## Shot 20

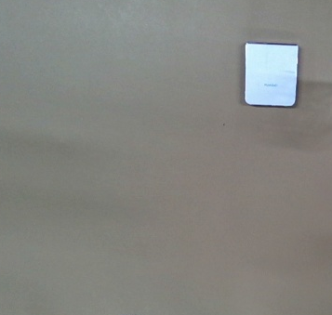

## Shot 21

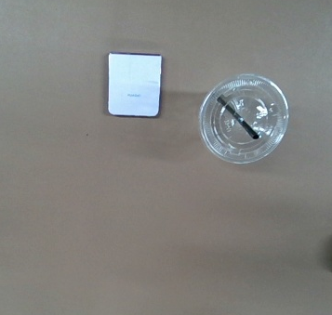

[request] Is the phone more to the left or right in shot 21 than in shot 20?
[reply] Left.
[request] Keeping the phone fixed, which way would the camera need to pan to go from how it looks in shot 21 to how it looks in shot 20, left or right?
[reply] Left.
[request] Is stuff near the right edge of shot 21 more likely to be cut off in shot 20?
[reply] Yes.
